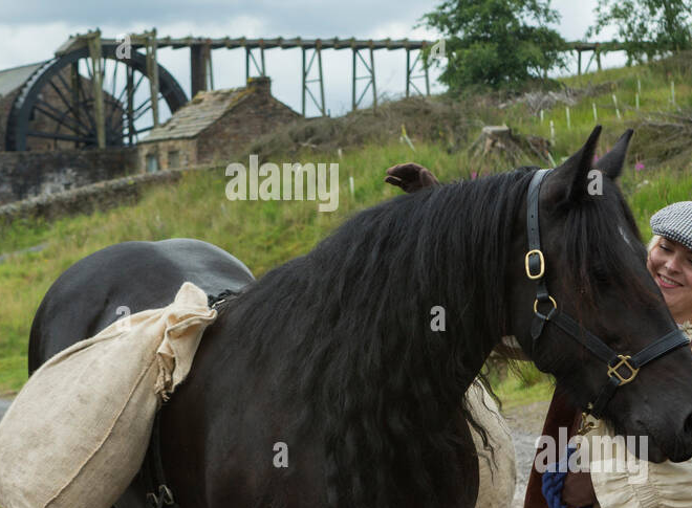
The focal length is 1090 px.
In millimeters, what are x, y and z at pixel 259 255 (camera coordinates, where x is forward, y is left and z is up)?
(16392, 1307, -15)

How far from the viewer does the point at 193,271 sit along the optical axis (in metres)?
4.15

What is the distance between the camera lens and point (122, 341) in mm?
3168

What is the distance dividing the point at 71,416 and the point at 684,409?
174 centimetres

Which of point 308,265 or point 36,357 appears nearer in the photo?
point 308,265

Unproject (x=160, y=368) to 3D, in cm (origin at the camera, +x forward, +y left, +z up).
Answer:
(311, 53, -33)

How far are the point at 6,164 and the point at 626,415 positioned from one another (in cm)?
3459

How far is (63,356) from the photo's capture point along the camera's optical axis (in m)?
3.38

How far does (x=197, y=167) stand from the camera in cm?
2634

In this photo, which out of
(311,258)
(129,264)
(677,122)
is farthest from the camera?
(677,122)

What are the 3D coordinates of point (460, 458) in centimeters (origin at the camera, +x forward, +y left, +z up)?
(271, -28, -50)

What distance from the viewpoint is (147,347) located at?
3122 mm

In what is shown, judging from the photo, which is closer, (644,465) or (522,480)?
(644,465)

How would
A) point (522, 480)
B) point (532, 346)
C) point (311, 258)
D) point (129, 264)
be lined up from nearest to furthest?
point (532, 346), point (311, 258), point (129, 264), point (522, 480)

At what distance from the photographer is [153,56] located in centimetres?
3705

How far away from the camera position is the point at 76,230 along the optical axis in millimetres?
23933

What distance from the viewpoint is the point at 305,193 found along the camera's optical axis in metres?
18.1

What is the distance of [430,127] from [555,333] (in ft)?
59.3

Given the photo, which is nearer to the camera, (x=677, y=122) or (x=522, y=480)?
(x=522, y=480)

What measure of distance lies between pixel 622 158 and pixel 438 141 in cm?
1646

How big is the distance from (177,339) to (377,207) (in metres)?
0.73

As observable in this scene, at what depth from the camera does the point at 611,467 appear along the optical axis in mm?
2598

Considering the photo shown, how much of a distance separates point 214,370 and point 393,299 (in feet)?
2.21
